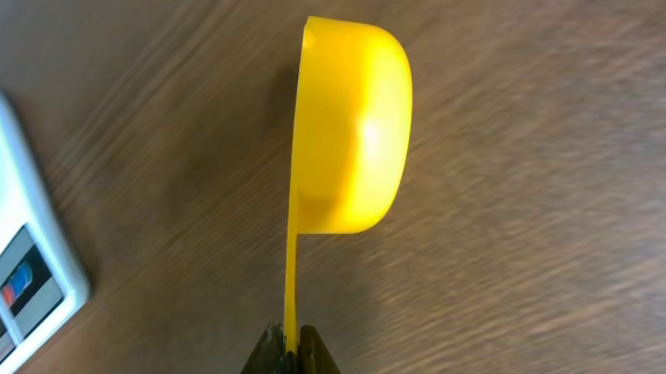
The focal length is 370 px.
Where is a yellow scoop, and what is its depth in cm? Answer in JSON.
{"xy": [353, 87], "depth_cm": 10.5}
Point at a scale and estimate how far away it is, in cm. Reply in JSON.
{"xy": [9, 277], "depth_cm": 25.0}
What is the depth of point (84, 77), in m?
0.239
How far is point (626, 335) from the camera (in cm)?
10.9
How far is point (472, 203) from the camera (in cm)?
12.9
